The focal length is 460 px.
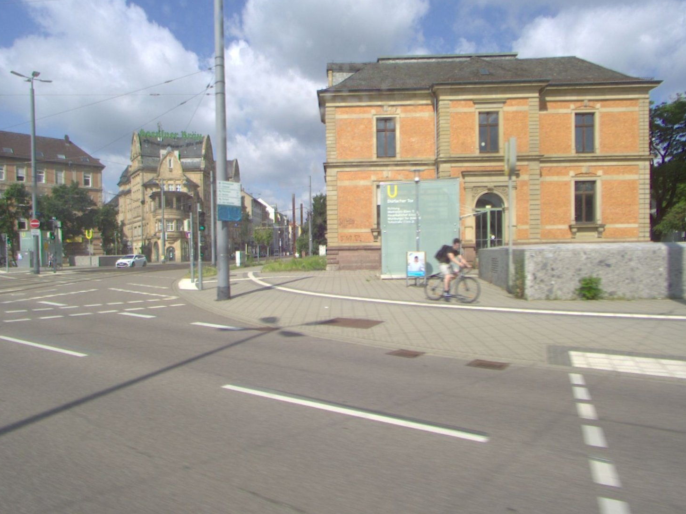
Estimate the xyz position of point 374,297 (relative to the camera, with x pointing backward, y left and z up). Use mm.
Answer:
(-14511, -970, -1197)

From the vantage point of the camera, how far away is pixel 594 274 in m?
12.5

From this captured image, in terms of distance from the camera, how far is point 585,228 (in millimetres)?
29586

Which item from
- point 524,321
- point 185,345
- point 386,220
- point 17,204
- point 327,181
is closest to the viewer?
point 185,345

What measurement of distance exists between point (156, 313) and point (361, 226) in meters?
18.9

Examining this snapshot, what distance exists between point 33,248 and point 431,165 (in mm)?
48185

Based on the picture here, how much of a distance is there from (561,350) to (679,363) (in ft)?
4.86

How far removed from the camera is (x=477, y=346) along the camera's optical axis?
794 centimetres

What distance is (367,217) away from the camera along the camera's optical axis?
96.7 feet

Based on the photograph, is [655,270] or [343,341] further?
[655,270]

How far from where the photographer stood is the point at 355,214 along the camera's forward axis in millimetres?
29457

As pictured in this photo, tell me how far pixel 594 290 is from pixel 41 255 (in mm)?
57931

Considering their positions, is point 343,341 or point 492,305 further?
point 492,305

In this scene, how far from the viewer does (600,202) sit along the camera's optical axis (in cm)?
2962

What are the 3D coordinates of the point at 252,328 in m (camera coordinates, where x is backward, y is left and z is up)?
(-10.03, 1.98, -1.50)

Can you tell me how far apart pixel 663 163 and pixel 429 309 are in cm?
6016

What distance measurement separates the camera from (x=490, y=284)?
57.2ft

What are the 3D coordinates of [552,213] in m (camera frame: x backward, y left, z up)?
(-29.57, -12.99, 2.64)

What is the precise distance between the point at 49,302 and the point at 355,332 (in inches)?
414

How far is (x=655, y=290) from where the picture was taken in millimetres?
12298

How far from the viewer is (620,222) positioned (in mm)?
29615

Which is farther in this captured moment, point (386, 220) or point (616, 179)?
point (616, 179)

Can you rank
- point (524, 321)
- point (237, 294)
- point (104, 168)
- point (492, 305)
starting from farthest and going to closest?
point (104, 168)
point (237, 294)
point (492, 305)
point (524, 321)
